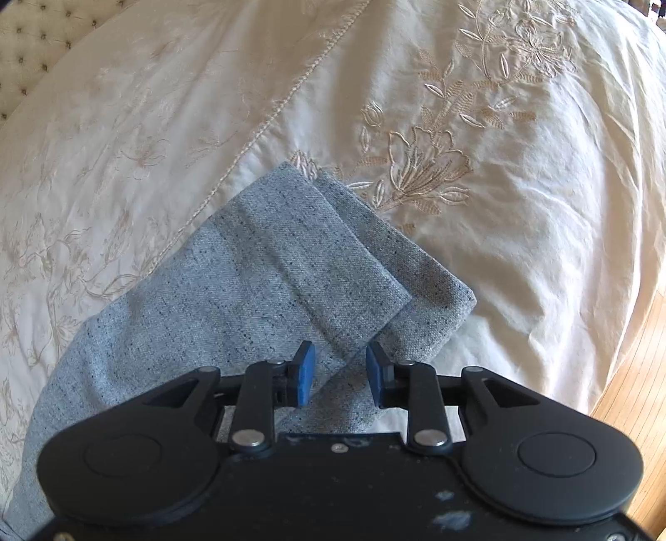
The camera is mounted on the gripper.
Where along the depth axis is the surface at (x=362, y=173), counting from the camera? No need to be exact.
9 in.
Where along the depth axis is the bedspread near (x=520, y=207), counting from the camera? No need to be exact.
7 in.
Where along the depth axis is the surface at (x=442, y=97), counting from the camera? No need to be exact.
8 in.
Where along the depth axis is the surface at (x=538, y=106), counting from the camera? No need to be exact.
7 in.
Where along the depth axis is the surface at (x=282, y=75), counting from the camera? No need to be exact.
10 in.
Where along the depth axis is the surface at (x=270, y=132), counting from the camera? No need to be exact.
9 in.
